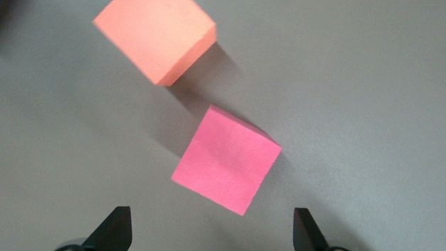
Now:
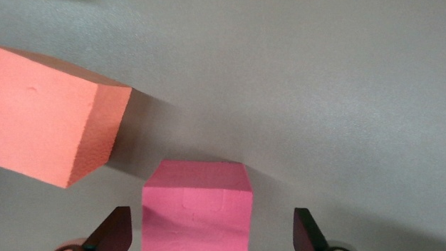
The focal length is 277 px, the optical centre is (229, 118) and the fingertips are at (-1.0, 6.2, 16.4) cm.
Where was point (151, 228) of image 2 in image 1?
[201, 139]
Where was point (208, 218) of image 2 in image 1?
[242, 152]
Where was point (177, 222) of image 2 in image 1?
[220, 145]
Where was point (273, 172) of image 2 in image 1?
[287, 152]
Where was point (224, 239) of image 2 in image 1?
[246, 172]
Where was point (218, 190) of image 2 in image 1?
[259, 135]
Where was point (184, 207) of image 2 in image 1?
[230, 137]
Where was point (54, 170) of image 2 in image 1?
[154, 68]
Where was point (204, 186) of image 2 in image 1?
[249, 129]
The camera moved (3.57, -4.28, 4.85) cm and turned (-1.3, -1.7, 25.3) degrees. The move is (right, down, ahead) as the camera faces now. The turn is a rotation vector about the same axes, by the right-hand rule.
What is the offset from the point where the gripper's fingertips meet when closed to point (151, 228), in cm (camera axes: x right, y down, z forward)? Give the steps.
Match in image 1: (201, 139)
Lens distortion: small
Corrected for the turn = (201, 139) rotated by (1.3, 1.7, -25.3) degrees = (219, 141)
Disparity in y = 141 - 228 = -87 px
Pixels from centre = 141 - 118 = 23 px
Depth = (focal length * move down - pixels from centre * move ahead) / disparity = (277 * (-4.28) - 23 * 4.85) / (-87) = (-1185.56 - 111.55) / (-87) = -1297.11 / (-87) = 14.9 cm
Right of the camera = (x - centre x) * depth / focal length = (151 - 229) * 14.9 / 277 = -4.2 cm
Down from the camera = (y - centre y) * depth / focal length = (228 - 118) * 14.9 / 277 = 5.9 cm
Offset = (right, down, depth) - fingertips = (-4.2, 5.9, 14.9) - (-1.0, 6.2, 16.4) = (-3.2, -0.3, -1.5) cm
If I closed now, would that point be between the fingertips? maybe
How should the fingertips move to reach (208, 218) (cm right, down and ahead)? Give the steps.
Match in image 1: (242, 152)
Lens distortion: small
Corrected for the turn = (242, 152) rotated by (1.3, 1.7, -25.3) degrees = (262, 135)
Disparity in y = 135 - 218 = -83 px
Pixels from centre = 135 - 118 = 17 px
Depth = (focal length * move down - pixels from centre * move ahead) / disparity = (277 * (-4.28) - 17 * 4.85) / (-83) = (-1185.56 - 82.45) / (-83) = -1268.01 / (-83) = 15.3 cm
Right of the camera = (x - centre x) * depth / focal length = (208 - 229) * 15.3 / 277 = -1.2 cm
Down from the camera = (y - centre y) * depth / focal length = (218 - 118) * 15.3 / 277 = 5.5 cm
Offset = (right, down, depth) - fingertips = (-1.2, 5.5, 15.3) - (-1.0, 6.2, 16.4) = (-0.2, -0.7, -1.1) cm
If I closed now, would that point be between the fingertips? yes
